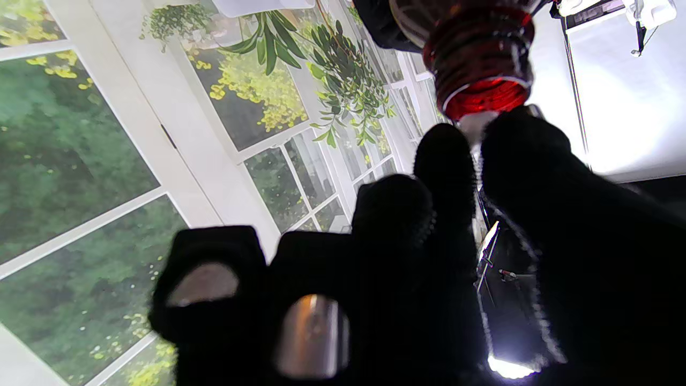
### Please tell me whether the spot at pixel column 459, row 39 or the spot at pixel column 248, row 134 is farther from the camera.
The spot at pixel column 248, row 134.

### What's the depth to the spot at pixel column 268, row 22?
~58.0 cm.

### Need to know the nearer one: the spot at pixel column 668, row 123 or the spot at pixel column 217, row 35.
The spot at pixel column 217, row 35.

### Can you tell how far the spot at pixel column 238, row 54 is from the camera?
~52.5 cm.

### Does the spot at pixel column 186, row 157 fall at a range of less than 20 cm from the camera? Return a boolean.
False

### Next, the distance between the spot at pixel column 217, row 35 and the spot at pixel column 186, row 157.
~22.0 cm.

### Based on this photo, what's the distance between the spot at pixel column 248, row 134 and the spot at pixel column 459, row 39?
~50.6 cm.

